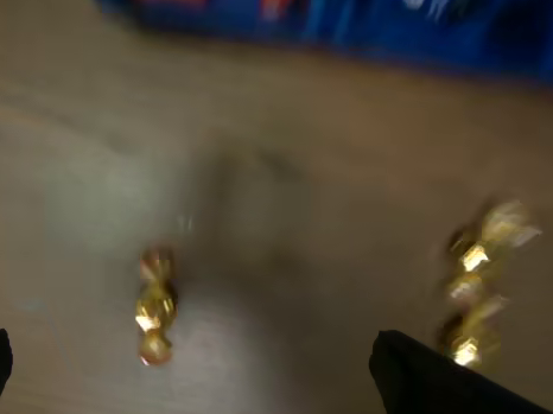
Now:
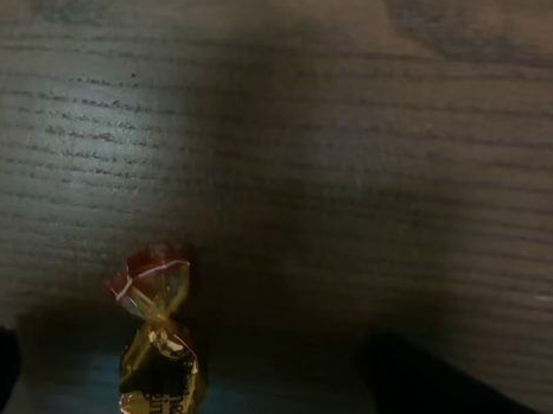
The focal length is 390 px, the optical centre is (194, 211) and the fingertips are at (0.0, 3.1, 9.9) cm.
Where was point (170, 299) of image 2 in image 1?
[161, 270]
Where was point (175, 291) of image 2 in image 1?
[163, 265]
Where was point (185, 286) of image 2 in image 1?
[168, 262]
